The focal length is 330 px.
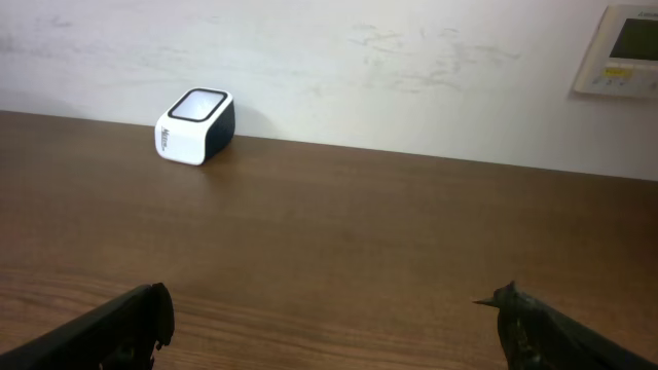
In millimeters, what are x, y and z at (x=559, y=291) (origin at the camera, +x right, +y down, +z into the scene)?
(242, 111, 342)

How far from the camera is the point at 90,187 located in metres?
0.448

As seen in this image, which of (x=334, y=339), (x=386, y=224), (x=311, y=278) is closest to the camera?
(x=334, y=339)

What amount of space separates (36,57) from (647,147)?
1.099m

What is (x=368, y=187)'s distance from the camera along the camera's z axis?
0.500 m

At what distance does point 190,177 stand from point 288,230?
0.193m

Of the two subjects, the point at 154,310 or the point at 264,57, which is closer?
the point at 154,310

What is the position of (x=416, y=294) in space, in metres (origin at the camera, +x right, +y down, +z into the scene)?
(0.088, 0.107, 0.323)

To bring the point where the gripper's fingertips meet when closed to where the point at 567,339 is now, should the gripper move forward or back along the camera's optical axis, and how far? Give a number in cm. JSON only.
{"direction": "back", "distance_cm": 2.7}

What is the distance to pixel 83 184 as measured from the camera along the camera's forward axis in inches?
17.88

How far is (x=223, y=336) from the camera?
0.886ft

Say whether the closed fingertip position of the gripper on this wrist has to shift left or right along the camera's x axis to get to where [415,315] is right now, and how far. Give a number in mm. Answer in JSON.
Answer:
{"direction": "right", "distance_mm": 82}

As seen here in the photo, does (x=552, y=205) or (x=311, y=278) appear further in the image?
(x=552, y=205)

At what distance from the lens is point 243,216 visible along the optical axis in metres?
0.415

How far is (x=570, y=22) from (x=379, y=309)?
1.660ft

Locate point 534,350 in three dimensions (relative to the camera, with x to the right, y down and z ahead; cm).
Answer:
(5.0, 4.0, 7.9)

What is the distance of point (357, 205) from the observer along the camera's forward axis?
458 millimetres

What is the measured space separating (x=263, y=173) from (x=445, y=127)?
1.073 feet

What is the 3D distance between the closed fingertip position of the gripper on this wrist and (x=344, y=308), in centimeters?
22.3

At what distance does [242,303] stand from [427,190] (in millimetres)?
323

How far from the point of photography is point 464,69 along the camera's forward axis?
538 mm

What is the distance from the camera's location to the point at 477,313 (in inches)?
12.14

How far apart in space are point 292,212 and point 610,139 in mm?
557

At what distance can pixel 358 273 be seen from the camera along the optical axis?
34.3 cm

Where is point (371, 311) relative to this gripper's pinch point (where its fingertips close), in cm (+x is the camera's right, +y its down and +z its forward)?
(4.2, 8.1, 20.7)

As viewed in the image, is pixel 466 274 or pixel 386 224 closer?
pixel 466 274

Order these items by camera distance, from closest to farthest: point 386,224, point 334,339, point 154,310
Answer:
1. point 154,310
2. point 334,339
3. point 386,224
